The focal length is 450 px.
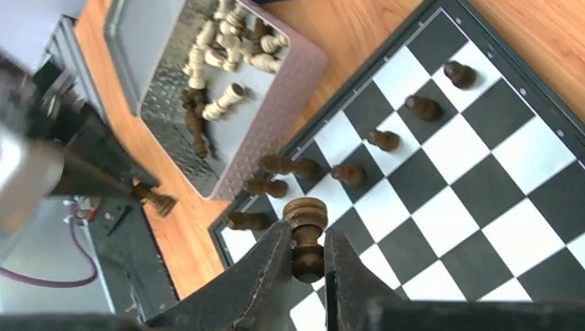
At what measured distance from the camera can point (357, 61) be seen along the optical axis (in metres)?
0.39

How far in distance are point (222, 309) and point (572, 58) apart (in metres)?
0.29

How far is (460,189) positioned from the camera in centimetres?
29.6

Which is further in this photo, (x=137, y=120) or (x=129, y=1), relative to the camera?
(x=129, y=1)

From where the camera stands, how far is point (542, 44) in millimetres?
290

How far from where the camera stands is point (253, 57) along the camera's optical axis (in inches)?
17.74

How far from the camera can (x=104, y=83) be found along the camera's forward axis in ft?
2.26

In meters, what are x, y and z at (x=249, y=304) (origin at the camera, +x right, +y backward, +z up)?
(-0.008, -0.083, -0.026)

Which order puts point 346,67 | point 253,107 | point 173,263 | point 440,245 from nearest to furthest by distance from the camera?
1. point 440,245
2. point 346,67
3. point 253,107
4. point 173,263

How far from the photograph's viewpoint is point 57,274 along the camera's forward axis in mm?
722

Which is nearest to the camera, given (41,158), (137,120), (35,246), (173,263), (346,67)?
(41,158)

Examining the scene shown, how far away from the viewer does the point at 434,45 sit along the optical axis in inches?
12.64

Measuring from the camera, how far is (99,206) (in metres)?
0.65

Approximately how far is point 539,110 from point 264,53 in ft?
0.86

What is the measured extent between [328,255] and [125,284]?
544mm

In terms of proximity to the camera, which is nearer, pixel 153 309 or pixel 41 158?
pixel 41 158

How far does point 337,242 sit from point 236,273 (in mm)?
33

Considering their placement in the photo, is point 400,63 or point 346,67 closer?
point 400,63

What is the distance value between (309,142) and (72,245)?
0.48 meters

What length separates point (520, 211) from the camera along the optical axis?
10.60 inches

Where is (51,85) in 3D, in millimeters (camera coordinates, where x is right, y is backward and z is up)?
(-124, -244, 41)

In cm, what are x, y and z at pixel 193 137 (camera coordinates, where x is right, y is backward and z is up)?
(-10.6, -50.0, 3.0)

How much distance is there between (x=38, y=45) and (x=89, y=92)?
20.0 centimetres
